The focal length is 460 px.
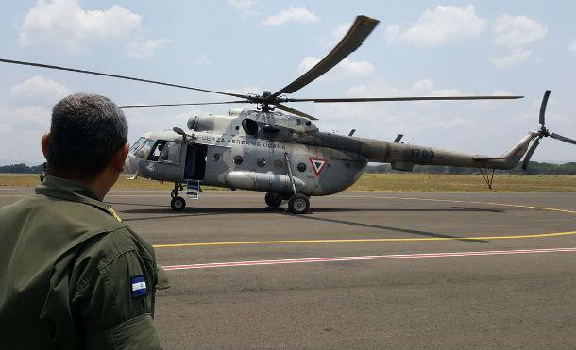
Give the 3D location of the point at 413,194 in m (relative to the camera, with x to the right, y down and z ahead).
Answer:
(8.14, 1.29, 30.05)

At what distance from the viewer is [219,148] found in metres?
16.2

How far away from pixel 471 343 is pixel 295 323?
1.79m

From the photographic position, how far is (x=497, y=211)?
1827cm

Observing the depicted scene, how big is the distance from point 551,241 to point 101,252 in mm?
11591

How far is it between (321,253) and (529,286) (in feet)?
11.5

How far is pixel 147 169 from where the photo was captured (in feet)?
51.7

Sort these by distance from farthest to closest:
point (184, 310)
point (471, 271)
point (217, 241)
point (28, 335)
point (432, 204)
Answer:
point (432, 204), point (217, 241), point (471, 271), point (184, 310), point (28, 335)

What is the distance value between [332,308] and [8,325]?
4.44 m

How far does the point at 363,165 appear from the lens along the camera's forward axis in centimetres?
1827

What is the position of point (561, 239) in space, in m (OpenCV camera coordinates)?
(6.67, 1.57, 11.27)

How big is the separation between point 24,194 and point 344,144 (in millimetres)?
15670

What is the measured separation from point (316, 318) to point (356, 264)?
282cm

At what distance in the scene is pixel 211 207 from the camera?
1808 cm

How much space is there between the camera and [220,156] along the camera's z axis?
53.1ft

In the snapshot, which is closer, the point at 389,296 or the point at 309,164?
the point at 389,296

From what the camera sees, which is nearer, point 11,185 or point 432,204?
point 432,204

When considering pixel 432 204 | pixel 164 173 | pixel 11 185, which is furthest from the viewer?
pixel 11 185

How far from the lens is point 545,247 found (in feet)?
32.6

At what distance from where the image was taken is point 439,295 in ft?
20.1

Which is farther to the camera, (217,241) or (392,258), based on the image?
(217,241)

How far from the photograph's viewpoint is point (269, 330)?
15.6 feet

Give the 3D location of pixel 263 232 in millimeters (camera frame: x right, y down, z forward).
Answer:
(-590, 1411, 11312)
